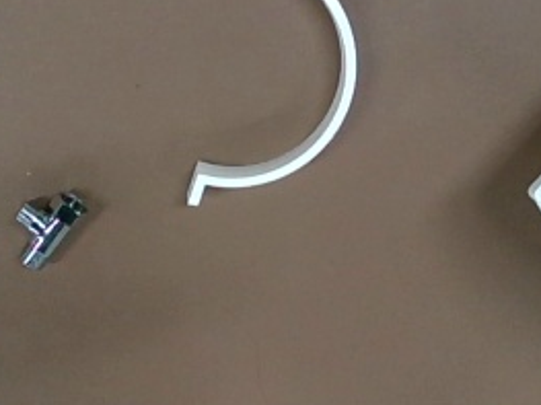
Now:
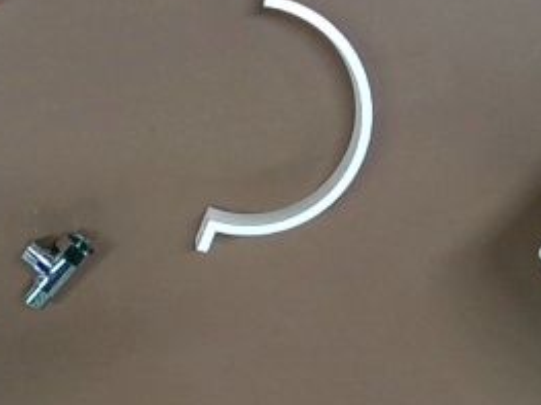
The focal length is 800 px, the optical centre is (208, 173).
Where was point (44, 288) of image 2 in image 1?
[40, 249]
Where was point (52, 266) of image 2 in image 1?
[46, 226]
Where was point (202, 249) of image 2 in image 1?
[193, 203]
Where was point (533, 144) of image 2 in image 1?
[524, 83]
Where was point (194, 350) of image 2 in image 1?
[192, 304]
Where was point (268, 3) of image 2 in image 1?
out of view
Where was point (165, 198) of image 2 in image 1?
[154, 154]
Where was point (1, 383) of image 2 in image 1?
[5, 343]
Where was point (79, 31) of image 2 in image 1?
out of view
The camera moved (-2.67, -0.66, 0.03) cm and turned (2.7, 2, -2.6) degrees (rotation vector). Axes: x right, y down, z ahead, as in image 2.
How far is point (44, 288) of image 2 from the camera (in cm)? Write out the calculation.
Same point in image 1: (40, 249)
Lens distortion: small
Corrected for the turn = (40, 249) rotated by (-2.7, -2, 2.6) degrees = (5, 280)
Disparity in x = 5 - 44 = -39 px
Pixels from centre = 5 - 208 = -203 px
Depth = (focal length · move right - pixels from centre · move ahead) / disparity = (800 · (-2.67) - (-203) · 0.03) / (-39) = (-2136 - (-6.09)) / (-39) = -2129.91 / (-39) = 54.6 cm
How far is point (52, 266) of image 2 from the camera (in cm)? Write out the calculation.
Same point in image 1: (46, 226)
Lens distortion: small
Corrected for the turn = (46, 226) rotated by (-2.7, -2, 2.6) degrees = (13, 256)
Disparity in x = 13 - 52 = -39 px
Pixels from centre = 13 - 208 = -195 px
Depth = (focal length · move right - pixels from centre · move ahead) / disparity = (800 · (-2.67) - (-195) · 0.03) / (-39) = (-2136 - (-5.85)) / (-39) = -2130.15 / (-39) = 54.6 cm
